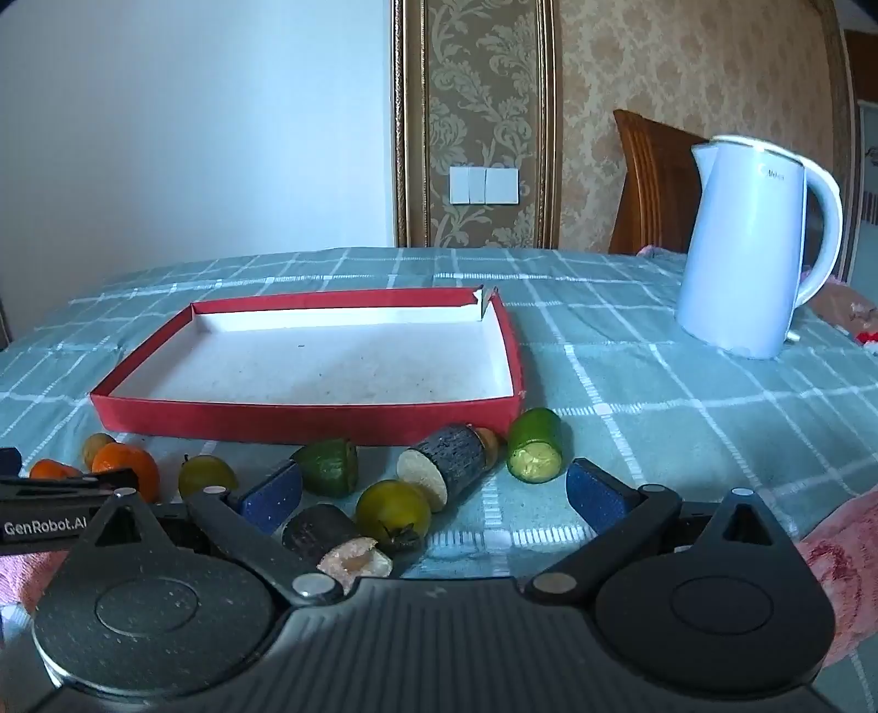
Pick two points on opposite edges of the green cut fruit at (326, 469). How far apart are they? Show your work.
Real size ≈ 2.9 cm
Edge pixels: (322, 441), (331, 497)
Apparent size = √((331 - 322)² + (497 - 441)²) = 57 px
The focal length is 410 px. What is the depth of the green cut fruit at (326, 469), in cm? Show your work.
Depth = focal length × real size / apparent size = 410 × 2.9 / 57 = 20.9 cm
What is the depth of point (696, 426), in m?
0.252
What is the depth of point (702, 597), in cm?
4.6
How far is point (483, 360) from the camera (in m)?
0.335
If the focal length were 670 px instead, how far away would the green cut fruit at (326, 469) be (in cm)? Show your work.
Depth = focal length × real size / apparent size = 670 × 2.9 / 57 = 34.1 cm
